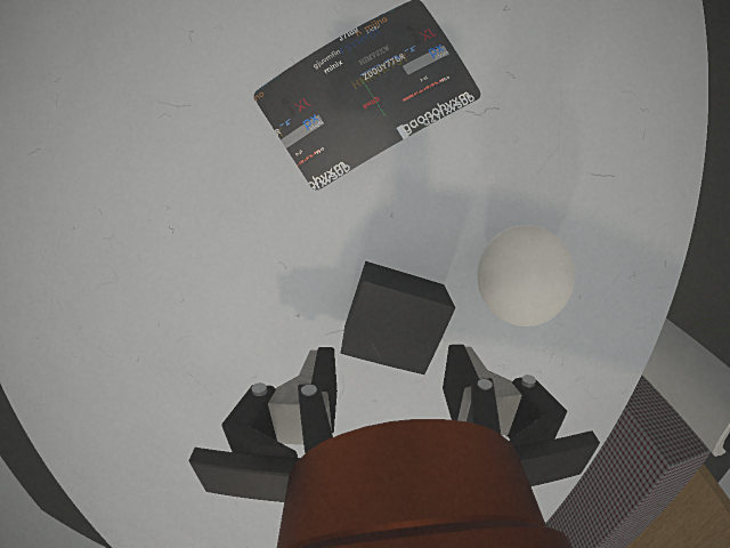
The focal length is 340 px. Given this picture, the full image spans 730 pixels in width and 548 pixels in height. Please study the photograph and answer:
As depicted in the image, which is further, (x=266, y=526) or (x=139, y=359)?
(x=266, y=526)

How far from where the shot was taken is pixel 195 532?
0.268 meters

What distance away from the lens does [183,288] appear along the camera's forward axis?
0.542 ft

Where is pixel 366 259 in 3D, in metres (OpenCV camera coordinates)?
(0.001, -0.007, 0.158)

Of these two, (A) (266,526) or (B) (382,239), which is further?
(A) (266,526)

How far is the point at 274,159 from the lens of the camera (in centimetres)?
14.2

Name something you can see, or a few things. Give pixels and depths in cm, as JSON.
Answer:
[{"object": "card", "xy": [366, 93], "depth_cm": 13.1}, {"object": "ball", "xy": [526, 275], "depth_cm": 11.6}, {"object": "block", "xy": [396, 319], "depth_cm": 13.9}]

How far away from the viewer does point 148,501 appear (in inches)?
9.95

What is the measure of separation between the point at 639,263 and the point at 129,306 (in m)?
0.299

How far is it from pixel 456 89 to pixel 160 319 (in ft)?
0.635

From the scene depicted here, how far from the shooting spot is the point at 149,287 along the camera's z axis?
0.166 meters

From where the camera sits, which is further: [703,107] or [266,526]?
[266,526]

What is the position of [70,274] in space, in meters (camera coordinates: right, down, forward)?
(-0.191, 0.000, 0.165)

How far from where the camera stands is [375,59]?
0.126 meters

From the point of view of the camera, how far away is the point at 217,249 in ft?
0.517

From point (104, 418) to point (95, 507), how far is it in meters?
0.258

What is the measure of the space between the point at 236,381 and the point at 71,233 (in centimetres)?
14.0

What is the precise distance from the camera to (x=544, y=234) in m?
0.121
